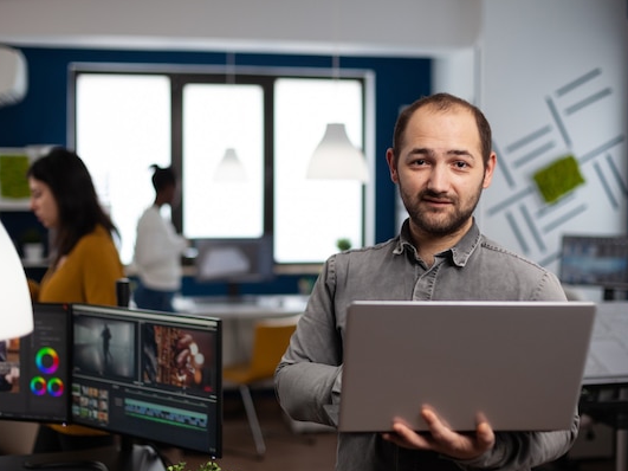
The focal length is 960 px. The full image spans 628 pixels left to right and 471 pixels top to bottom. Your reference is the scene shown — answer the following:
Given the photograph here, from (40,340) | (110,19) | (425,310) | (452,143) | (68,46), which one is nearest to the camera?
(425,310)

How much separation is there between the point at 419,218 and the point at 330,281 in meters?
0.22

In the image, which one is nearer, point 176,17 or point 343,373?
point 343,373

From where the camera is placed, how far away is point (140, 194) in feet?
24.6

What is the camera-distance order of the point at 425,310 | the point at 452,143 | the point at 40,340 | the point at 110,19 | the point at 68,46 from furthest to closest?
the point at 68,46 → the point at 110,19 → the point at 40,340 → the point at 452,143 → the point at 425,310

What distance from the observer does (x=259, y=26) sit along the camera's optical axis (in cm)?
618

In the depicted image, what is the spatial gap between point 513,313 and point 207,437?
3.47 ft

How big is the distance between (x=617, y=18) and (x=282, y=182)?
9.28 ft

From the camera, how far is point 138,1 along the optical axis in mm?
6058

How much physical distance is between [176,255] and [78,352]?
11.6ft

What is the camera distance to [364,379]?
4.65ft

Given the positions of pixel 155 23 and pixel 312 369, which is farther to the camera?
pixel 155 23

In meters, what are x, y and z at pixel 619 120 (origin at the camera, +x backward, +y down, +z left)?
(-6.43, -0.78, -2.06)

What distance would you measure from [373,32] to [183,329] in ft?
14.4

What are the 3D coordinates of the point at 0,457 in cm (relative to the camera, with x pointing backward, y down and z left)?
(-261, 60, 85)

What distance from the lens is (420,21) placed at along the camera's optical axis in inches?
251

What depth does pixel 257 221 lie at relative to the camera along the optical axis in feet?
25.2

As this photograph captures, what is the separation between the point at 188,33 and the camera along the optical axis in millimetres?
6108

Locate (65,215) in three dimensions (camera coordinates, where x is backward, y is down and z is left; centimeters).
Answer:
(-311, -6, 80)

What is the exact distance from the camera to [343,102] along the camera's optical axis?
7.77 meters

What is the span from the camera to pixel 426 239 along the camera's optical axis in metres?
1.71

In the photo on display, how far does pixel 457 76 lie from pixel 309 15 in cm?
135

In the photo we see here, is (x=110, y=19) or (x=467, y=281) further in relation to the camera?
(x=110, y=19)
